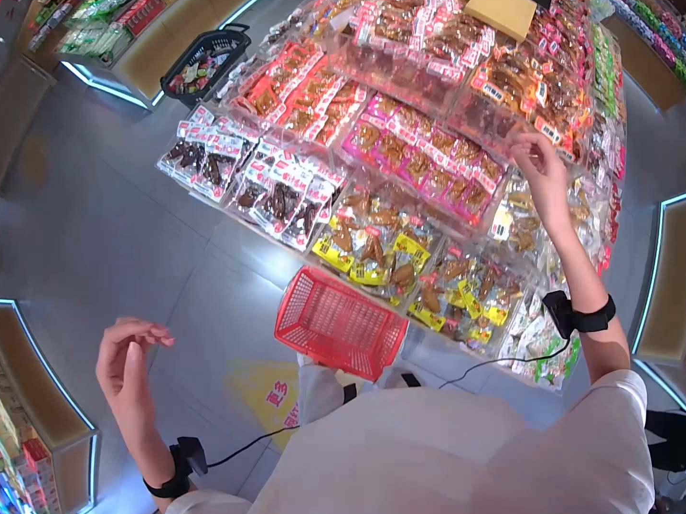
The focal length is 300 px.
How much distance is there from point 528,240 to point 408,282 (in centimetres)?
30.3

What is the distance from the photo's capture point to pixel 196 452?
28.0 cm

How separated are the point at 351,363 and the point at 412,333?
36.2 cm

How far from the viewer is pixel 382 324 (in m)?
1.369

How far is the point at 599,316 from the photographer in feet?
0.803

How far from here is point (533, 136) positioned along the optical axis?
0.285 m

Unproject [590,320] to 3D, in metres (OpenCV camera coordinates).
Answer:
(0.301, 0.078, 0.257)

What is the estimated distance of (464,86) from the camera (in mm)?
440

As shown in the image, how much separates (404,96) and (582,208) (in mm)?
515

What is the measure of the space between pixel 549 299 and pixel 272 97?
0.680 metres

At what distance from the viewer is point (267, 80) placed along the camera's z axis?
0.623 meters

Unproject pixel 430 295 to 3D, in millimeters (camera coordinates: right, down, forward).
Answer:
(205, 90, 666)

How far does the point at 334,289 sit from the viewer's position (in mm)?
1419

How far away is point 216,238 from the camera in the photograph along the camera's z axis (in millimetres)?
1419

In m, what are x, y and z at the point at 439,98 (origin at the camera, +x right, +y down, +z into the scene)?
(0.186, -0.314, 0.497)

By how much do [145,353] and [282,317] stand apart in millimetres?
927

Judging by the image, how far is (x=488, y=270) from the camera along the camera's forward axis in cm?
67.1
